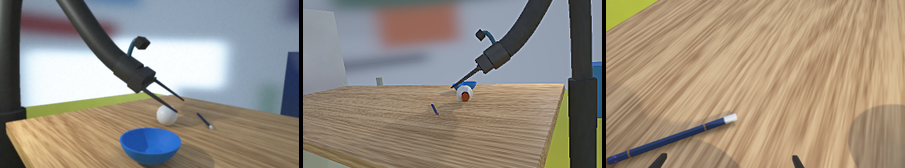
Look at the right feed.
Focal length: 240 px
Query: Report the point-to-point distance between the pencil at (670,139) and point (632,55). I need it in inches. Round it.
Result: 8 in
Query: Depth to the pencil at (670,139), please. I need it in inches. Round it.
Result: The depth is 9 in.
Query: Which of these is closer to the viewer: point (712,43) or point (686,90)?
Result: Pretty sure it's point (686,90).
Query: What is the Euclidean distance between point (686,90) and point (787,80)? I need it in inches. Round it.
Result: I get 5 in.
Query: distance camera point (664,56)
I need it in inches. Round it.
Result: 14 in from the camera.
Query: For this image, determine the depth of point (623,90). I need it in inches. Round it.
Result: 12 in or so.
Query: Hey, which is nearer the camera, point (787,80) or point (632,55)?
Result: Point (787,80), I think.
